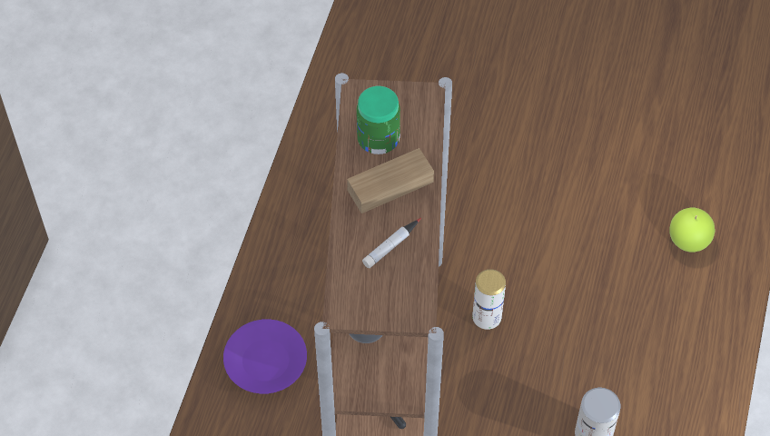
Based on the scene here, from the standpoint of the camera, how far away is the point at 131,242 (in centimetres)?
408.1

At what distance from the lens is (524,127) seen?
321.7 cm

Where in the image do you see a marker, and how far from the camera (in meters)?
(389, 244), 2.408 meters

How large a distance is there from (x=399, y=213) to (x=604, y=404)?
0.56 m

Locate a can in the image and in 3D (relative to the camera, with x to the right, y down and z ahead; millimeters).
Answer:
(488, 299), at (183, 143, 2879)

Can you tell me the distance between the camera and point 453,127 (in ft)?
10.56

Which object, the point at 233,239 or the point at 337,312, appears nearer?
the point at 337,312

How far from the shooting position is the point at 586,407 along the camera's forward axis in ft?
9.05

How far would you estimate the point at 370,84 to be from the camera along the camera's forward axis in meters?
2.58

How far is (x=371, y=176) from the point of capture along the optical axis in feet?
8.05

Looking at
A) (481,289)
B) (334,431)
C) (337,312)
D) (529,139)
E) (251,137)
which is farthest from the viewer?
(251,137)

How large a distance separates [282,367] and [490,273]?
40.9 centimetres

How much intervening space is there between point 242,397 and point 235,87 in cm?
158.4

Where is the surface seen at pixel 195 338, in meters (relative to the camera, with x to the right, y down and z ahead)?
(-0.455, 0.289, 3.936)

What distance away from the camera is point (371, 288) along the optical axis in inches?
93.96

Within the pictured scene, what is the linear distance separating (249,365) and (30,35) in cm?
182.2

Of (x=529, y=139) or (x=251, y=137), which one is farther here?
(x=251, y=137)

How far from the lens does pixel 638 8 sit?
3.38 metres

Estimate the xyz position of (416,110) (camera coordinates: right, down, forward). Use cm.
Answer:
(4.9, -16.8, 255.7)
